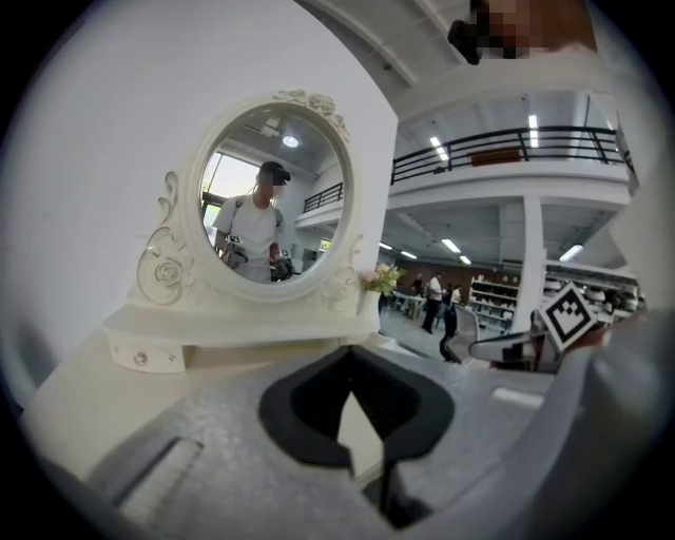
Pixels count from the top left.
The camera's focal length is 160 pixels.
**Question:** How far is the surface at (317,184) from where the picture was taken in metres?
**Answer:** Roughly 0.50 m

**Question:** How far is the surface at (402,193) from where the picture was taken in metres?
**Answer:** Roughly 2.64 m

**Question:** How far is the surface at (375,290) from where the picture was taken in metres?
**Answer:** Roughly 0.63 m

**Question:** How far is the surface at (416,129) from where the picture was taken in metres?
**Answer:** Roughly 3.47 m

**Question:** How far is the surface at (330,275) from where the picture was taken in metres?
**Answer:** Roughly 0.53 m

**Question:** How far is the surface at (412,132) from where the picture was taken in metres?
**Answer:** Roughly 3.62 m

